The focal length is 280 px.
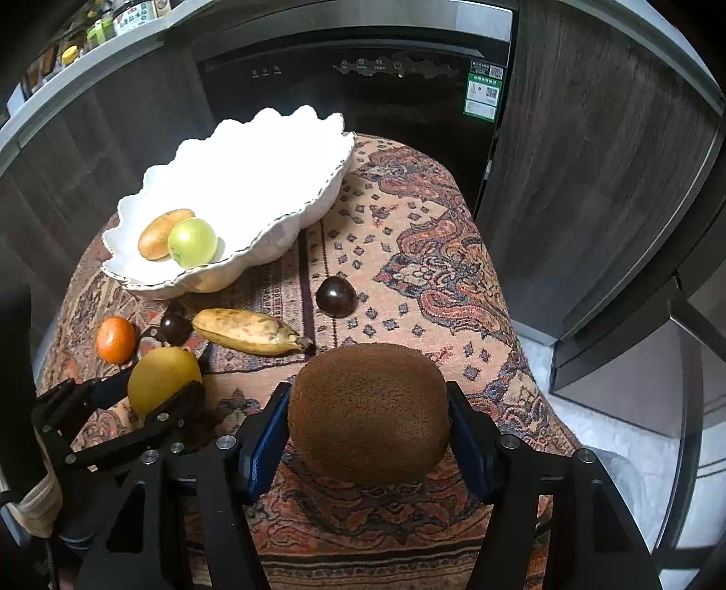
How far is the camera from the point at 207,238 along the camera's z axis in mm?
210

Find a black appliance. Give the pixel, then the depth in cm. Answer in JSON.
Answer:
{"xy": [363, 72], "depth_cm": 29.4}

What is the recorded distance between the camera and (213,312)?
0.187 m

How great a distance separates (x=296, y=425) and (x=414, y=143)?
430mm

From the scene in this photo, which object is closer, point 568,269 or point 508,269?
point 568,269

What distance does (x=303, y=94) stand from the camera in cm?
35.9

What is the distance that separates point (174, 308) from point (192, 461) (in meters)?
0.209

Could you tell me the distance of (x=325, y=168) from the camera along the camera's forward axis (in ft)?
0.826

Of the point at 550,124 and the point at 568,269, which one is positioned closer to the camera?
the point at 550,124

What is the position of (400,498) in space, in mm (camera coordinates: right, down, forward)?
(20, 110, 140)

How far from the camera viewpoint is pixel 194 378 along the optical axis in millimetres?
155

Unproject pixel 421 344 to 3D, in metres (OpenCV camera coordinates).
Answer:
(0.037, 0.022, 0.188)

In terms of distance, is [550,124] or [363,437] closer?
[363,437]

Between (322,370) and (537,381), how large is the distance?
729 mm

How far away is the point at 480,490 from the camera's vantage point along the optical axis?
0.060 metres

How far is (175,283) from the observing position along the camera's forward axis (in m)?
0.154

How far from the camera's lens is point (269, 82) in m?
0.349

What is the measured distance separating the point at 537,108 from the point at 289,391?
15.97 inches

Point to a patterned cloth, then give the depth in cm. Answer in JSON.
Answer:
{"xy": [431, 235], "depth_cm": 23.5}

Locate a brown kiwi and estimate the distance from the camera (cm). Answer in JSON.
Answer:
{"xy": [368, 408], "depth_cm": 8.3}
